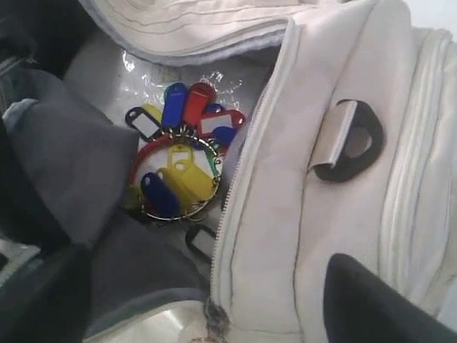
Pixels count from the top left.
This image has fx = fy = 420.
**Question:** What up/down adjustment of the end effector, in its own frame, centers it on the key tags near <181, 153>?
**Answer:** The TCP, moving up or down in the end effector's frame to center on the key tags near <181, 153>, needs to go 4.6 centimeters down.

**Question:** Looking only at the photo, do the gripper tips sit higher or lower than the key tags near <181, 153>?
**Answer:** In the photo, the gripper tips appear lower than the key tags near <181, 153>.

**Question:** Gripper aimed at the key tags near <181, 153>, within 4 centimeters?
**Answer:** no

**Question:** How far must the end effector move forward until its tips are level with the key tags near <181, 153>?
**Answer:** In the pointing direction, the distance still to close between the jaws and the key tags near <181, 153> is 25.9 centimeters.

